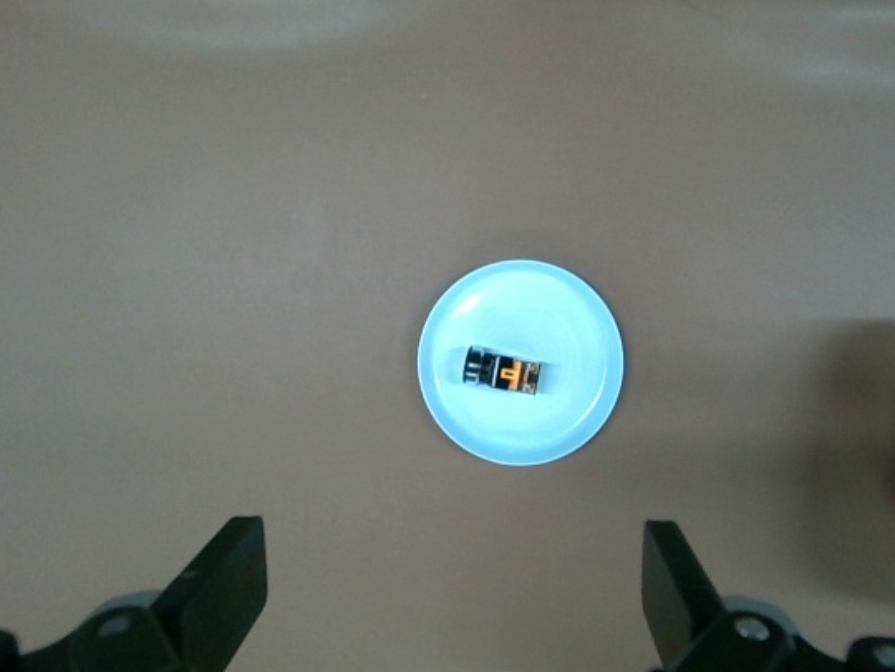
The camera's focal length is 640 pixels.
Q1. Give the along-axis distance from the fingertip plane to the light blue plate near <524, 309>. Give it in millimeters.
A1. About 437 millimeters

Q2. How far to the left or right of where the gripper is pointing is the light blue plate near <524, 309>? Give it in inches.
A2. Right 1.5 inches

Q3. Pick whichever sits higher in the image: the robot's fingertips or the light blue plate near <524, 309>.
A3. The light blue plate near <524, 309>

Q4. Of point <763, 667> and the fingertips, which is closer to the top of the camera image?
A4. The fingertips

